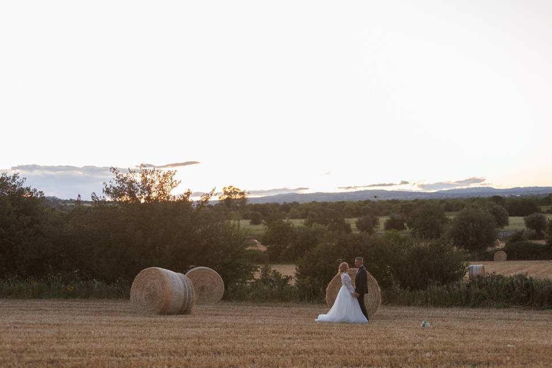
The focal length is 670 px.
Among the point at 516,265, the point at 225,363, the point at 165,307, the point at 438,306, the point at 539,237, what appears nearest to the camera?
the point at 225,363

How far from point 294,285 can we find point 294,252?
98.2ft

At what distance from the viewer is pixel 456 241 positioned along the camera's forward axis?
191 feet

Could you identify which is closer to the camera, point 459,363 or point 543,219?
point 459,363

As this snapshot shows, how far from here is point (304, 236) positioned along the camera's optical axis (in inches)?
2061

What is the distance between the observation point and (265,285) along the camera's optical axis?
74.4 feet

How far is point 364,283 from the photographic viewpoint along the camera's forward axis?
53.3 ft

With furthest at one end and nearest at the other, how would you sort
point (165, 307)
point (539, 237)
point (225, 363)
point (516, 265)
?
point (539, 237) → point (516, 265) → point (165, 307) → point (225, 363)

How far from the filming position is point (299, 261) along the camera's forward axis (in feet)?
76.6

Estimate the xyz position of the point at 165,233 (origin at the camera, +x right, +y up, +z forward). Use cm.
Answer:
(-381, -172, 2302)

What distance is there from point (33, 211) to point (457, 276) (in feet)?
51.3

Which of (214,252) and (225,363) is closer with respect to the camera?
(225,363)

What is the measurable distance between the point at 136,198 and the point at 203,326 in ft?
35.1

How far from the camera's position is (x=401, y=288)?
71.6 feet

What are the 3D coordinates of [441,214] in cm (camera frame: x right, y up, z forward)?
(1657, -308, 6669)

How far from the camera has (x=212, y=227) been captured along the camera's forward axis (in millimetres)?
23438

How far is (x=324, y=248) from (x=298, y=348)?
11823mm

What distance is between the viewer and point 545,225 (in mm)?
66750

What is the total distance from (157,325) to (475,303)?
411 inches

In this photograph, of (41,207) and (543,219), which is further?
(543,219)

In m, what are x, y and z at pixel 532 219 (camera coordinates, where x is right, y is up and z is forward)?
(26.25, -3.62, 68.19)

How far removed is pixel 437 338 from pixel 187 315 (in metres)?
7.20

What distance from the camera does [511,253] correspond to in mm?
52969
